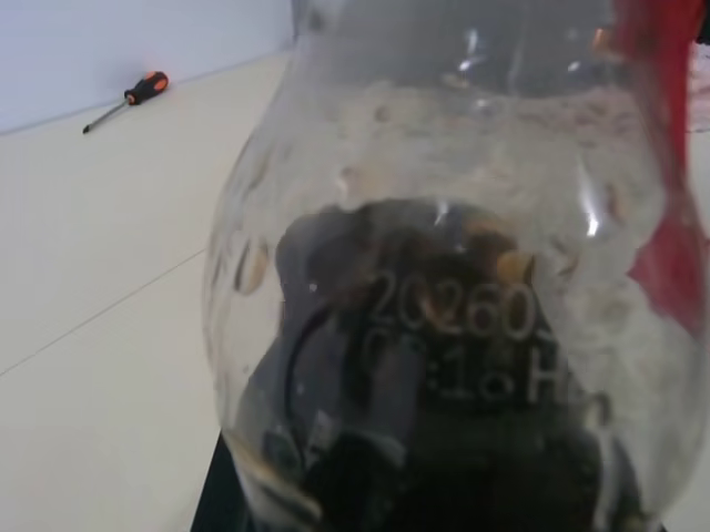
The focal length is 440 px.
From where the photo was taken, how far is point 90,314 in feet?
0.757

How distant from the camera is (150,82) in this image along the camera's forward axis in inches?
22.71

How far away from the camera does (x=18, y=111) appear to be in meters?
0.486

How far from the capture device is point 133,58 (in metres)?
0.572

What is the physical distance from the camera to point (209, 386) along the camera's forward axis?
0.599ft

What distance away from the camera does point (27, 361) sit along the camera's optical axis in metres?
0.205

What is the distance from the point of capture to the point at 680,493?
5.66 inches

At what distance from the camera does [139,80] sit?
0.587 m

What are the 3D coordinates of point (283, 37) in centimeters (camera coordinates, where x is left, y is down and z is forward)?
(12.2, -41.1, 76.4)

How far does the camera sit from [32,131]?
483 mm
